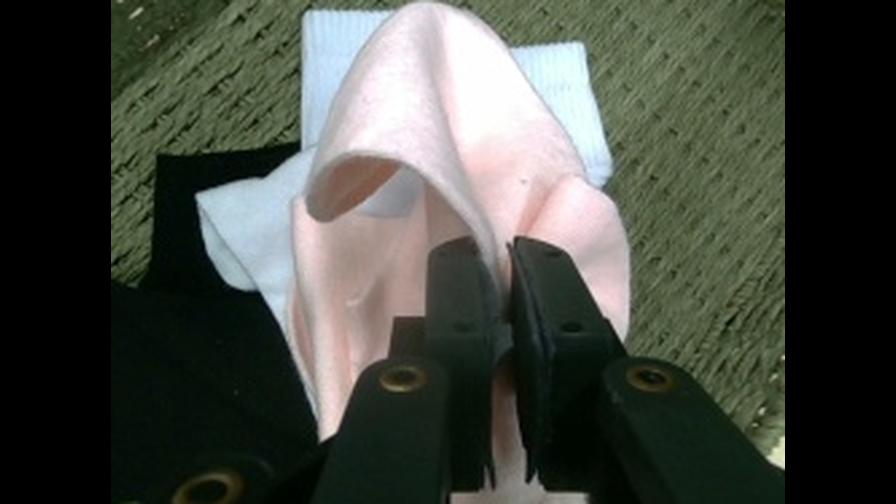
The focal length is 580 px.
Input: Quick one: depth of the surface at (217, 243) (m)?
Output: The camera is 0.20 m from the surface at (217, 243).
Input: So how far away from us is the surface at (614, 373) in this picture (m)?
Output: 0.07 m from the camera.
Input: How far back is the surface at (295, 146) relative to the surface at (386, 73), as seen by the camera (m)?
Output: It's 0.10 m farther away.
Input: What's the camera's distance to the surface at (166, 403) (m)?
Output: Roughly 0.19 m.
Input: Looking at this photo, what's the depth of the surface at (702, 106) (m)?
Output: Depth: 0.27 m.
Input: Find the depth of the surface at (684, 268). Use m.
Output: 0.25 m.
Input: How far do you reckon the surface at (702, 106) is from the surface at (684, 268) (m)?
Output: 0.08 m or so.
